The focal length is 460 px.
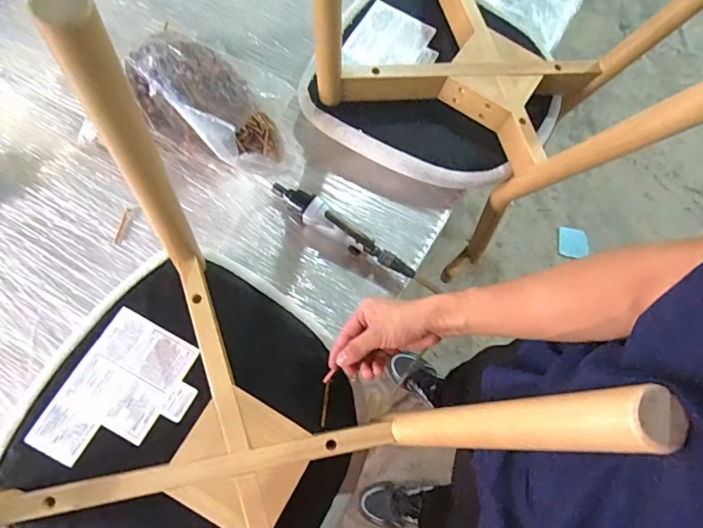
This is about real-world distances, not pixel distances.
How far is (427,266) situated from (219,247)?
96.7cm

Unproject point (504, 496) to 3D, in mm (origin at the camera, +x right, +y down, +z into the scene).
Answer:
(146, 223, 440)

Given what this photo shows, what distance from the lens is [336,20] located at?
625 mm

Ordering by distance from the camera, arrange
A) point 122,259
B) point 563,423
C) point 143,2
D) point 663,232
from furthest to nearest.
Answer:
point 663,232
point 143,2
point 122,259
point 563,423

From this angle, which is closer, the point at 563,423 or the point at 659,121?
the point at 563,423

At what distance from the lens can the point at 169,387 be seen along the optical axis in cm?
62.4

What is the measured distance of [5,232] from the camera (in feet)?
2.477

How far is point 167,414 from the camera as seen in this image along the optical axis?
61.3 centimetres

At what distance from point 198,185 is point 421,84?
0.417 m

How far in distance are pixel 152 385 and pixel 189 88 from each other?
0.464 m

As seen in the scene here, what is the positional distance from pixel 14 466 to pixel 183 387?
21.7cm

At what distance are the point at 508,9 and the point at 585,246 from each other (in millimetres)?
916

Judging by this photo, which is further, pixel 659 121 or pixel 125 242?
pixel 125 242

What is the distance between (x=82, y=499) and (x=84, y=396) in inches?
5.45

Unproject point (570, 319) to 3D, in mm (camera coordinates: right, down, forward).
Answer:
(213, 54, 446)

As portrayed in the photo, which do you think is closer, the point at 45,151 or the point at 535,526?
the point at 535,526

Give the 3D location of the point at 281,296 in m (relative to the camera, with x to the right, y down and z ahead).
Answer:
(-0.105, 0.048, 0.687)

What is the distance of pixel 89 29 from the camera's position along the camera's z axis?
1.037 feet

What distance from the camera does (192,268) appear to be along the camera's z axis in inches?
24.17

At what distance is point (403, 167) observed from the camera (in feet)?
2.585

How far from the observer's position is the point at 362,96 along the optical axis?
787 mm

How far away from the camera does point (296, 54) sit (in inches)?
35.31

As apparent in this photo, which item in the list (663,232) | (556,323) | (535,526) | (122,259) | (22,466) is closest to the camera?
(535,526)
